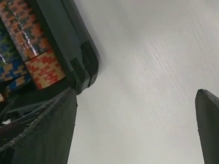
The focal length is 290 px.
> What's the depth to the spot at (15, 135)? Roughly is fine. Write numbers in words.
Ninety-two millimetres.
> Are the camera and the spot at (53, 61) less than 200 millimetres apart? (Y/N)
N.
> What's the camera depth reading for the spot at (140, 94)? Roughly is fine. Write numbers in words.
Three hundred forty millimetres.
> Estimate the true distance between the spot at (53, 61) and the spot at (184, 139). Roughly is fine. Write numbers in words.
One hundred seventy-two millimetres.
> Checking: how far is the spot at (149, 43) from my camera right now? Roughly is fine. Write numbers in words.
Three hundred five millimetres.
> How distant is the spot at (10, 53) from the spot at (12, 113)? Roughly is fine. Write numbers in words.
Seventy-nine millimetres.
